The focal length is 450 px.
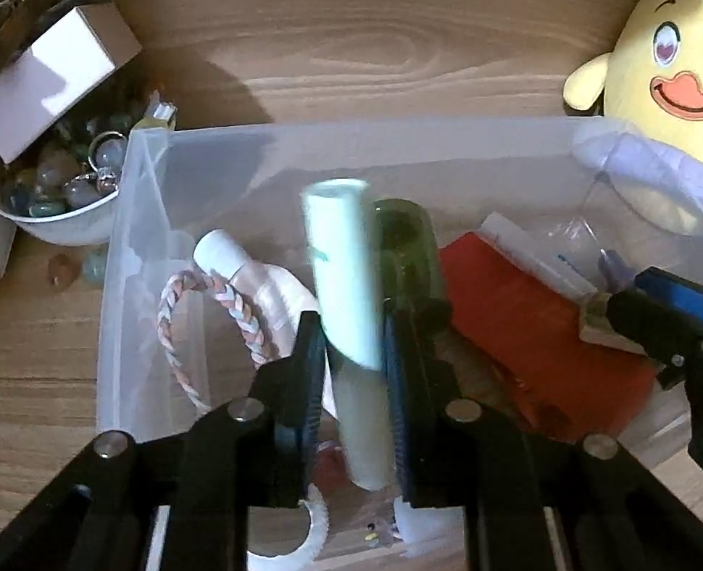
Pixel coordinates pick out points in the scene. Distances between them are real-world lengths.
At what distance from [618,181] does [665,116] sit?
0.170 feet

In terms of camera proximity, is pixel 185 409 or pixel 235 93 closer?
pixel 185 409

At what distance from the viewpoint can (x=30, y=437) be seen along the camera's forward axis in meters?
0.15

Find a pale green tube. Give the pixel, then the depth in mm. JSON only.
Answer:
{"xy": [341, 251], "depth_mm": 111}

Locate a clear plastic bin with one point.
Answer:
(359, 131)

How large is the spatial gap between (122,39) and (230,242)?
11.3 centimetres

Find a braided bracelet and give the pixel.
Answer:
[208,324]

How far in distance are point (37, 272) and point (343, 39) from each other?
0.723 feet

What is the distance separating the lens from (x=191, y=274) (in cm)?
18.3

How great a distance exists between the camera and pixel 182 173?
16.9 centimetres

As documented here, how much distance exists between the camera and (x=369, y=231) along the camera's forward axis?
113 mm

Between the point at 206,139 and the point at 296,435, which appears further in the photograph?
the point at 206,139

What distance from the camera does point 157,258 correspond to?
16.3cm

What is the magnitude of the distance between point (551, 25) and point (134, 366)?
1.032ft

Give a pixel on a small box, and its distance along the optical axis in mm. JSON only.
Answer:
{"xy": [47, 84], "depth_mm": 139}

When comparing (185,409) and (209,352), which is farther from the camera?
(209,352)

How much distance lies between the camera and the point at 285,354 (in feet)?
0.58

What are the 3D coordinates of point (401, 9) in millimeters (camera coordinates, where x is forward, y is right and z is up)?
(224, 29, 160)

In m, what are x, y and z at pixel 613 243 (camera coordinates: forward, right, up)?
(0.238, 0.159, 0.020)

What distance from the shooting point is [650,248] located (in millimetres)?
210

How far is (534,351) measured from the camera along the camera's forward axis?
0.18 m
